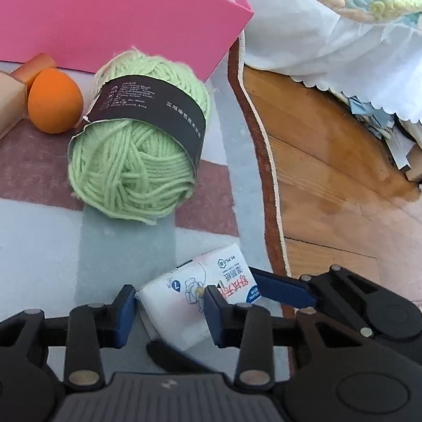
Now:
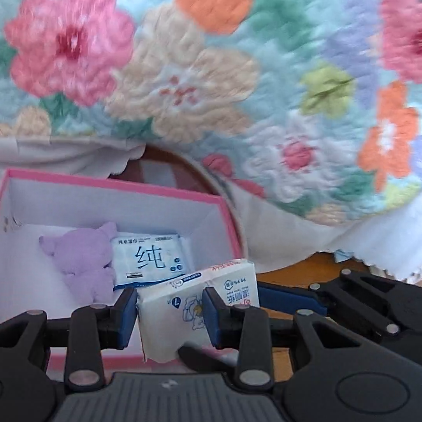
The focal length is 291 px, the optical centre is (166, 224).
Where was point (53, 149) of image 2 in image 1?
out of view
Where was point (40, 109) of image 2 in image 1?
out of view
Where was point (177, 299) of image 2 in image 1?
moved
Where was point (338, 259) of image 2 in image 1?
[353, 110]
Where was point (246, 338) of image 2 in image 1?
on the gripper
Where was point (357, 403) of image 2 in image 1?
on the gripper
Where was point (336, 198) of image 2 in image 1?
out of view
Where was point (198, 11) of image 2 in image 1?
out of view
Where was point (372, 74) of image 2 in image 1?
out of view
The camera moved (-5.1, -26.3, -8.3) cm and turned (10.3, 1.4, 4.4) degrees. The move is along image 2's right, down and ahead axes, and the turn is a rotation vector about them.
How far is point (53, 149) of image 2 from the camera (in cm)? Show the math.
Same point in image 1: out of view, so can't triangulate
Depth: about 35.9 cm
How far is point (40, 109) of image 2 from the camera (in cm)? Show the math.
Same point in image 1: out of view, so can't triangulate
Depth: about 31.2 cm
